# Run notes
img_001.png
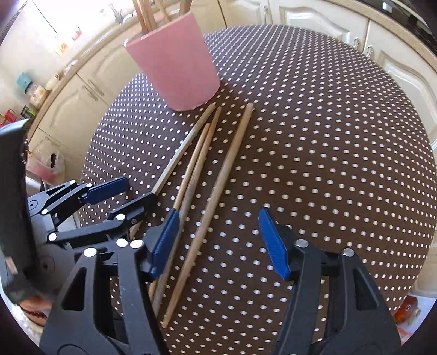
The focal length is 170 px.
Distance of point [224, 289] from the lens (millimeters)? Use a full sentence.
The depth of point [224, 289] is 119 millimetres.
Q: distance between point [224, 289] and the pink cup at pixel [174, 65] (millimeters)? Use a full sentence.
Measured point to point, point [224, 289] and the pink cup at pixel [174, 65] are 234 millimetres apart.
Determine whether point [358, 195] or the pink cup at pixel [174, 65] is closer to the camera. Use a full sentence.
Between point [358, 195] and the pink cup at pixel [174, 65], the one that comes first in depth is point [358, 195].
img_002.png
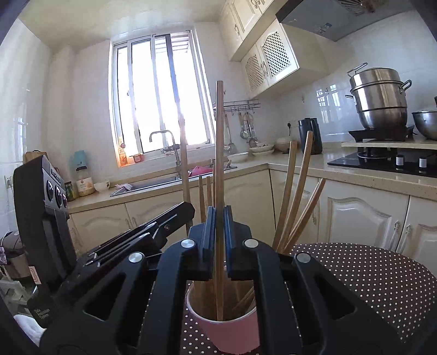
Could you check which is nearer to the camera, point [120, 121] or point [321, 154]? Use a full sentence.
Point [120, 121] and point [321, 154] differ in depth, and the closer of them is point [321, 154].
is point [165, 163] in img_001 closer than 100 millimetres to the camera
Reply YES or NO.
NO.
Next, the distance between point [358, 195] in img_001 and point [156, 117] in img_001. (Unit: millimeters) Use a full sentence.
The 3D distance between point [358, 195] in img_001 and point [156, 117] in img_001 comes to 278 millimetres.
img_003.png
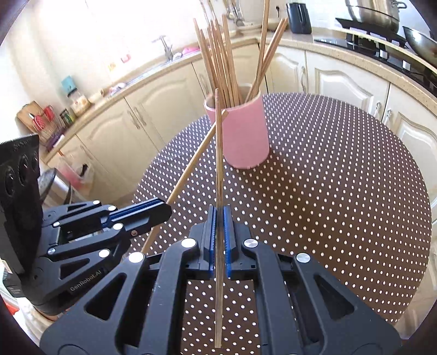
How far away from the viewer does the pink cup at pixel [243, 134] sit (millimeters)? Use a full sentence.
Relative to the camera, the pink cup at pixel [243, 134] sits at a depth of 238 millimetres.
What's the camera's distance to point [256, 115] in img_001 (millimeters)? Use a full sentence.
From where the picture was taken, point [256, 115] in img_001 is about 187 millimetres away.
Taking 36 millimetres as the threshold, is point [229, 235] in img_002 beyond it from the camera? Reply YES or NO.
YES.
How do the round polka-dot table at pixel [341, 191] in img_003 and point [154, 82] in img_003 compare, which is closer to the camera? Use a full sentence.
Of the two, the round polka-dot table at pixel [341, 191] in img_003 and point [154, 82] in img_003, the one nearest the camera is the round polka-dot table at pixel [341, 191] in img_003.
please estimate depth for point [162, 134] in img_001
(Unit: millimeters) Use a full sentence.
The scene depth at point [162, 134] in img_001 is 218 millimetres.
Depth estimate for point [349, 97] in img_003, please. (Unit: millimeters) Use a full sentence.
Measured from the camera, point [349, 97] in img_003 is 411 millimetres away.
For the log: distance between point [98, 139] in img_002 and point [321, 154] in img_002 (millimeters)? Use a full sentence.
As the crow flies, point [98, 139] in img_002 to point [321, 154] in img_002 is 1600 millimetres.
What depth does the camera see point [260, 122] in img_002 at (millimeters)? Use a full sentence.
Measured from the camera, point [260, 122] in img_002 is 1475 millimetres away.
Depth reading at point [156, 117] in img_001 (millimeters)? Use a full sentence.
From the look of it, point [156, 117] in img_001 is 239 millimetres from the camera.
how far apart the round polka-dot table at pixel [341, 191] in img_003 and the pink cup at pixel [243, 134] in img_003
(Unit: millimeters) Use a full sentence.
Measured point to point, the round polka-dot table at pixel [341, 191] in img_003 and the pink cup at pixel [243, 134] in img_003 are 175 millimetres apart.
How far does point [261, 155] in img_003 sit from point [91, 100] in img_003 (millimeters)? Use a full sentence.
The distance from point [91, 100] in img_003 to point [261, 155] in img_003 is 1356 millimetres.
